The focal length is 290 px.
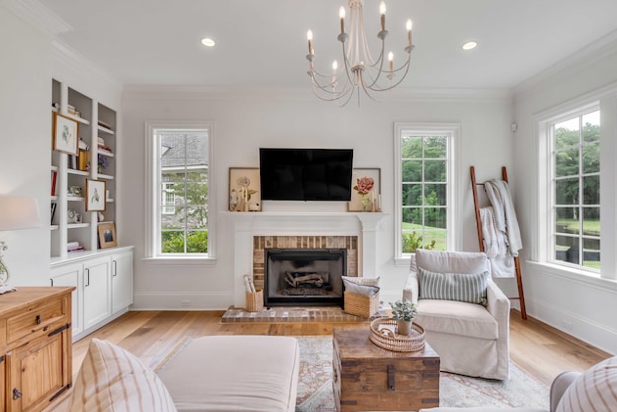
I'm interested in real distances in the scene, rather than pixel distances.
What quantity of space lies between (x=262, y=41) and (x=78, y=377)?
2653 millimetres

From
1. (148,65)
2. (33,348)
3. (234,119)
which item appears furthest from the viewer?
(234,119)

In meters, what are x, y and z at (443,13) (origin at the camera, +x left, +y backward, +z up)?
(-1.03, -2.24, 1.47)

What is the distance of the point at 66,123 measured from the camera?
2.74m

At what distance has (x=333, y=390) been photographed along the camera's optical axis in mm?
1872

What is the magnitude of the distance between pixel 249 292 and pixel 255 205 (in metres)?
1.03

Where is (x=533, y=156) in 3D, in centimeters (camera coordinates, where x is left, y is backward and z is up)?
(-265, -345, 59)

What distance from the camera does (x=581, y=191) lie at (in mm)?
2998

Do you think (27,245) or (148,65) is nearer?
(27,245)

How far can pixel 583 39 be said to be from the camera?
2600 millimetres

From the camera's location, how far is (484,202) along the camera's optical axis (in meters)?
3.74

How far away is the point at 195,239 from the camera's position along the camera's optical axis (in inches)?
147

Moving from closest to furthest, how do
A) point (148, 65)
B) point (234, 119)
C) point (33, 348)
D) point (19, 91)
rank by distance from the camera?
point (33, 348)
point (19, 91)
point (148, 65)
point (234, 119)

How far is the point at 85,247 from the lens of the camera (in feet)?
10.4

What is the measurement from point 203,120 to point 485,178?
3641mm

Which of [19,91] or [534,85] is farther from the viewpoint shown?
[534,85]

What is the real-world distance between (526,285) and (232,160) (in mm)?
3904

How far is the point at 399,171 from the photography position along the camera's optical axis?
3716 millimetres

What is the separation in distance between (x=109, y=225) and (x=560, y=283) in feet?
16.5

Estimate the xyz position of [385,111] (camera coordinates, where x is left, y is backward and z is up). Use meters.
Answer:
(-0.98, -3.72, 1.21)

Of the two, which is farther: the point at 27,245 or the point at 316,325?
the point at 316,325

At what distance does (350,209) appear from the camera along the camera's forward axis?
3.68 metres

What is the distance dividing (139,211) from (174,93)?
60.3 inches
